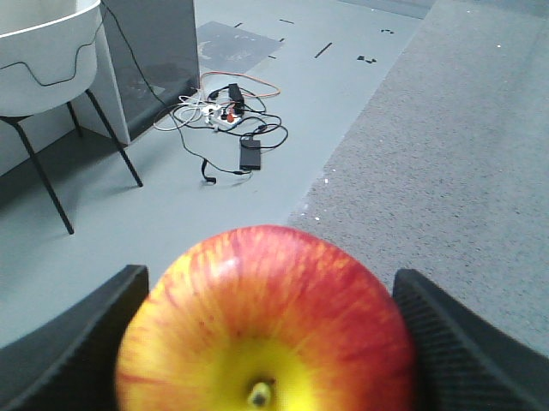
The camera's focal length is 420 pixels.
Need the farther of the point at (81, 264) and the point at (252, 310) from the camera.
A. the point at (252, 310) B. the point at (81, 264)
B. the point at (81, 264)
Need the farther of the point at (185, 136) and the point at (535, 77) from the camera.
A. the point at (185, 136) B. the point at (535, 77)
A. the point at (185, 136)
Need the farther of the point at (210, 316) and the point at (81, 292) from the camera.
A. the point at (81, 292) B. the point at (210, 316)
A. the point at (81, 292)
